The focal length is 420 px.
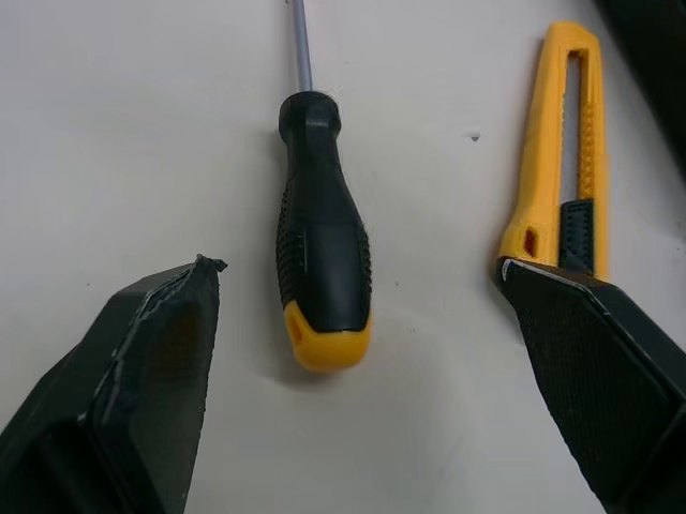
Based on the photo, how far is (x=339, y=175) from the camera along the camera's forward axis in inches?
5.19

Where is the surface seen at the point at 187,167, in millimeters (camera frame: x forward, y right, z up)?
(137, -51, 29)

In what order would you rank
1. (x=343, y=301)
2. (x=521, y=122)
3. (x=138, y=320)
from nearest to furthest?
(x=138, y=320), (x=343, y=301), (x=521, y=122)

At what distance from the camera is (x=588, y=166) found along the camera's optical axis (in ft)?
0.533

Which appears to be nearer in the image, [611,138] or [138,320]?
[138,320]

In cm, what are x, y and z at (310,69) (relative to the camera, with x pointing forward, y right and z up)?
(15.8, -1.3, 7.1)

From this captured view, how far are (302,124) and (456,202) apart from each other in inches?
2.28

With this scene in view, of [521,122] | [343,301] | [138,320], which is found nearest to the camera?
[138,320]

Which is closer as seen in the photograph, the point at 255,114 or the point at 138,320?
the point at 138,320

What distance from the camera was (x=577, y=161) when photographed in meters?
0.166

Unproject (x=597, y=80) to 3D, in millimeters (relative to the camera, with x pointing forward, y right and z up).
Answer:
(181, 110, 77)

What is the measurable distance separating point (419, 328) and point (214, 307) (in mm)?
61

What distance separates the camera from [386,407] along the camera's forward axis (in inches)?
4.51

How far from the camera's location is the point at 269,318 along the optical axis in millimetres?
117

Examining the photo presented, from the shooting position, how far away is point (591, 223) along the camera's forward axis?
0.149 m

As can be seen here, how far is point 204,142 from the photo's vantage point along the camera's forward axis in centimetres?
14.1

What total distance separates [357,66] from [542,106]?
0.075 metres

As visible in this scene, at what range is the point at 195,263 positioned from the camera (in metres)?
0.089

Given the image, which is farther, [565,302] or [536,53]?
[536,53]

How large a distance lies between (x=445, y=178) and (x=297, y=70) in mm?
69

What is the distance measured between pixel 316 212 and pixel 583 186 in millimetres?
108

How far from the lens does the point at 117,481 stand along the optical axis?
5.5cm

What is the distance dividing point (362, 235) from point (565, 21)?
0.510 ft
